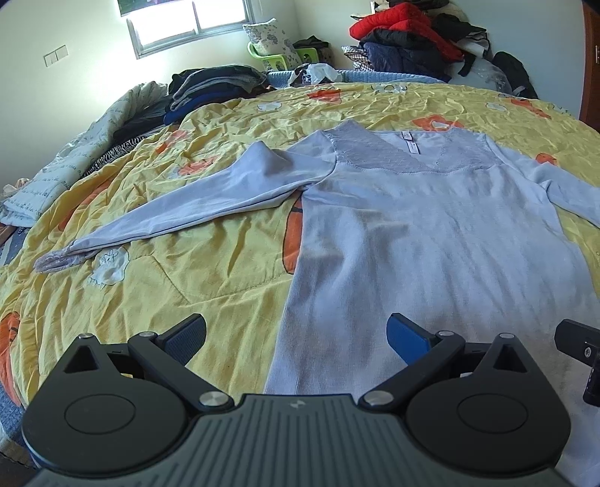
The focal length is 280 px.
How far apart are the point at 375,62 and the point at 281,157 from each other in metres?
1.42

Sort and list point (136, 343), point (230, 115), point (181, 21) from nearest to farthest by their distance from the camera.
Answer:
point (136, 343)
point (230, 115)
point (181, 21)

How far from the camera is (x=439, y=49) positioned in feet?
3.85

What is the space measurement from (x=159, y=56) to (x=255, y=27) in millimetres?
774

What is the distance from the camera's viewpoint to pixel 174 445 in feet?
0.14

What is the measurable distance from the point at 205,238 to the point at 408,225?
0.20 metres

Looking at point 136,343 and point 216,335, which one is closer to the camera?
point 136,343

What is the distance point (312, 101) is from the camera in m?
0.60

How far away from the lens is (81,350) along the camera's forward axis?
7.1 cm

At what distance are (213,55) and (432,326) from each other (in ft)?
8.21

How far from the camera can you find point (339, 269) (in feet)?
0.73

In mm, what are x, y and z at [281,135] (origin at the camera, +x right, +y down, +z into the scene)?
(-26, -193, 446)

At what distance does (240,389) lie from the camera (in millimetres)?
168

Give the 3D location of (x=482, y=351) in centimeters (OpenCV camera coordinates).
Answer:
(6.5, 3.6, 7.9)

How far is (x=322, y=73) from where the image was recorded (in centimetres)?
81.4

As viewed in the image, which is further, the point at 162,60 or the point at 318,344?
the point at 162,60

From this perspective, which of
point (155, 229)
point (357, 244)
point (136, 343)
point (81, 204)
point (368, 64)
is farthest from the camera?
point (368, 64)

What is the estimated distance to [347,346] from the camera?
177 mm

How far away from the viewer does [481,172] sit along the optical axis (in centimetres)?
29.2

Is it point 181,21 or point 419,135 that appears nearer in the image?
point 419,135

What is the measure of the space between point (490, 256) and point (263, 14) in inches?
111.56

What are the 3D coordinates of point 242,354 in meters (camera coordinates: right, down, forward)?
(-0.039, 0.075, 0.187)

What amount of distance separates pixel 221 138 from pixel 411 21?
143.1cm
